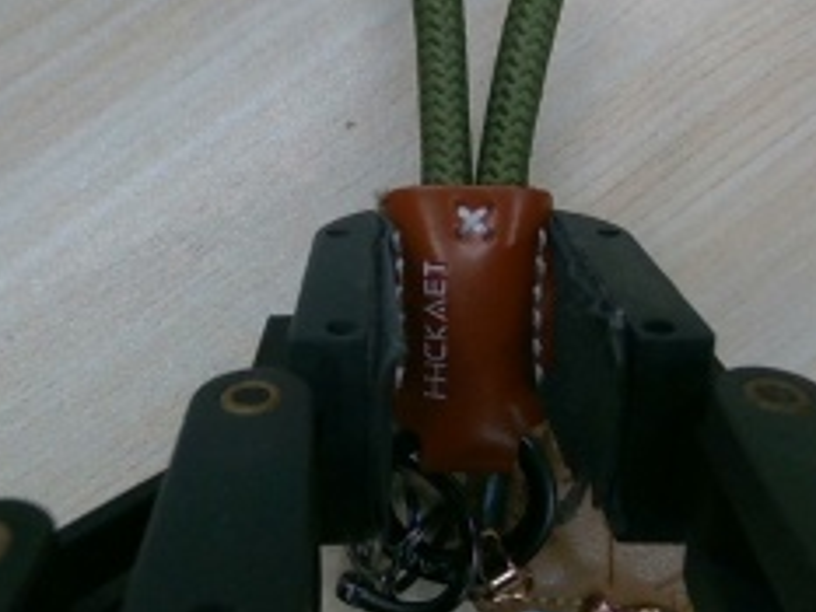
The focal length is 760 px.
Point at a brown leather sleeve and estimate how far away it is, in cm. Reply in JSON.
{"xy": [471, 229], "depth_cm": 8.5}
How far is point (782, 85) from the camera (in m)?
0.131
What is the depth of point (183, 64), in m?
0.129
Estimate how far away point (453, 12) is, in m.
0.087
